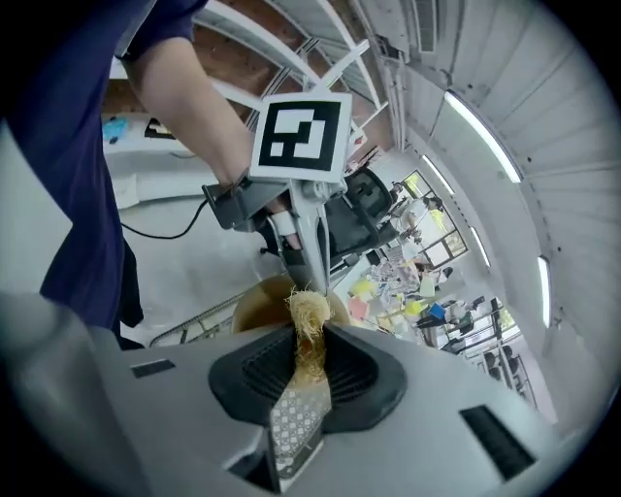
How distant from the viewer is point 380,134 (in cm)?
286.2

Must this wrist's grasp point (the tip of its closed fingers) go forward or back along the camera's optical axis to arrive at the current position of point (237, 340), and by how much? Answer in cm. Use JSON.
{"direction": "back", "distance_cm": 4.1}

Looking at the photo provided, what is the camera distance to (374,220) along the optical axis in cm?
72.3

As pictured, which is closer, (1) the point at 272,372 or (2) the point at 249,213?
(1) the point at 272,372

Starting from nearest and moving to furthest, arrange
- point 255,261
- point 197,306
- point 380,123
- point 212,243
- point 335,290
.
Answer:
point 335,290 < point 197,306 < point 212,243 < point 255,261 < point 380,123

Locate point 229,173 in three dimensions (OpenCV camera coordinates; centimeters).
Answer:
(-7.8, -6.9, 12.0)

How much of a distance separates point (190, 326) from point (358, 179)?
35.73 inches

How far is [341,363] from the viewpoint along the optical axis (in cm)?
7.1

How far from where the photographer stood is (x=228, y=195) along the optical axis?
0.134m

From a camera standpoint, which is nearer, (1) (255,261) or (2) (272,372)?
(2) (272,372)

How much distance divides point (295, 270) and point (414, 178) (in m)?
5.379

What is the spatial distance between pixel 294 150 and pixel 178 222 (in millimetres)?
1332

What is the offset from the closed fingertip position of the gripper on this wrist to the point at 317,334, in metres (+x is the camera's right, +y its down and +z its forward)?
(0.011, 0.008, -0.013)

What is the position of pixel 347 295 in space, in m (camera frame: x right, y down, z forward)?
(0.164, 0.226, 0.648)

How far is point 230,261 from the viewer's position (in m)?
1.076

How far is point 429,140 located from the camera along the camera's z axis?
7.032ft

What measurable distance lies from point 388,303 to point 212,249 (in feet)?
4.127

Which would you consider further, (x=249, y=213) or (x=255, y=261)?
(x=255, y=261)

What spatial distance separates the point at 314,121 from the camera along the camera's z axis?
0.076 metres

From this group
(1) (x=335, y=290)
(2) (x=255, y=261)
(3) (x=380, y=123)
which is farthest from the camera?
(3) (x=380, y=123)

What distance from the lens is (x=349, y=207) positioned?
709 millimetres

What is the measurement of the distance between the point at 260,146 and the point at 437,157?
4.034 metres

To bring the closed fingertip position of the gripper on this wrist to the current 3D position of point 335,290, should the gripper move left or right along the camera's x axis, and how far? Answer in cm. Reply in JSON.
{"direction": "right", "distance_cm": 10.8}

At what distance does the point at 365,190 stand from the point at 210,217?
123.7 centimetres

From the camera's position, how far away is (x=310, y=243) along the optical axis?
126mm

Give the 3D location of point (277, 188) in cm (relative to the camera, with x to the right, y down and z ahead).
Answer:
(-2.4, -4.0, 9.6)

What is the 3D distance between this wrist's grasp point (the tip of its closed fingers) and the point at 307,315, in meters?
0.013
